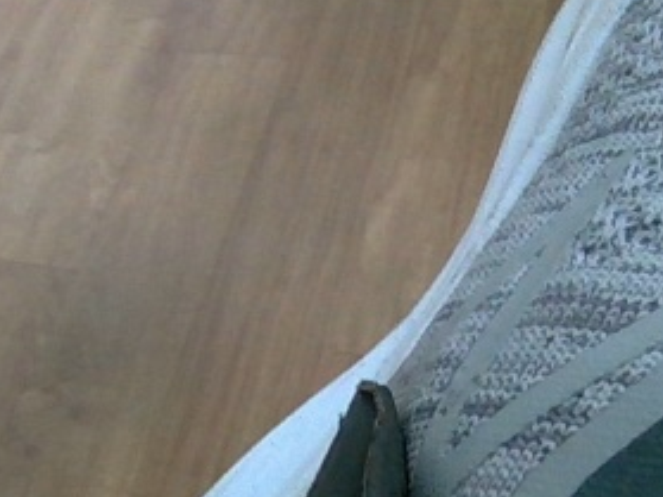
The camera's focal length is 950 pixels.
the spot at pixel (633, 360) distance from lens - 7.7 centimeters
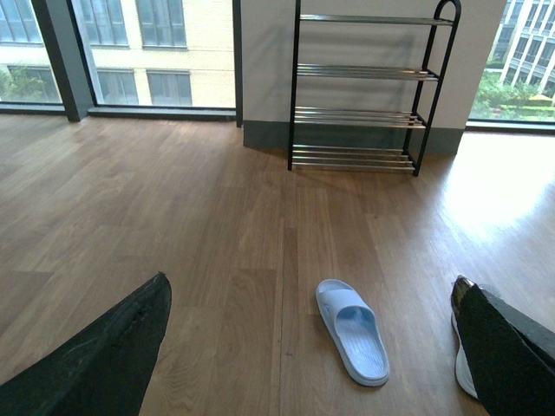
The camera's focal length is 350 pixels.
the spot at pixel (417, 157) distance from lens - 147.2 centimeters
